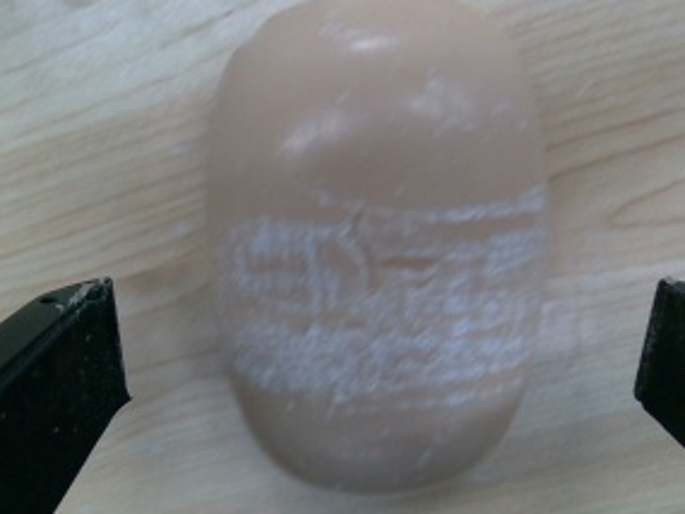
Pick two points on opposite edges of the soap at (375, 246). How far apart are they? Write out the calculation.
Real size ~ 5.0 cm
Opposite edges: (212, 246), (546, 246)
Size in pixels = 546 - 212 = 334 px
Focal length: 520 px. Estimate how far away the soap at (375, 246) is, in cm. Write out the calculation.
Depth = focal length * real size / size in pixels = 520 * 5.0 / 334 = 7.8 cm
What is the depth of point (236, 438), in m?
0.122
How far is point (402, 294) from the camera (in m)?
0.075
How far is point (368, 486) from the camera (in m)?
0.086
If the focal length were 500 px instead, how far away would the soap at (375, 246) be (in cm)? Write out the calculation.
Depth = focal length * real size / size in pixels = 500 * 5.0 / 334 = 7.5 cm
